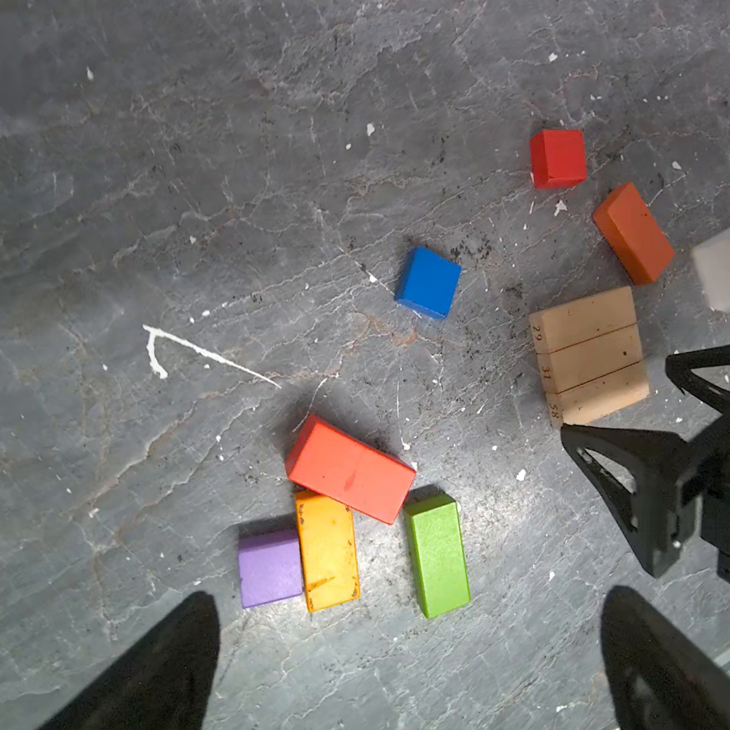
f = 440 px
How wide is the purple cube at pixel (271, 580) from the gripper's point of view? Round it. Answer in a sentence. I'd say 0.03 metres.
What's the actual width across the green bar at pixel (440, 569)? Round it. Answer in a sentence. It's about 0.03 metres across.
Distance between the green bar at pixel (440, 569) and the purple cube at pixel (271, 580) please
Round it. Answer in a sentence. They're about 0.10 metres apart.
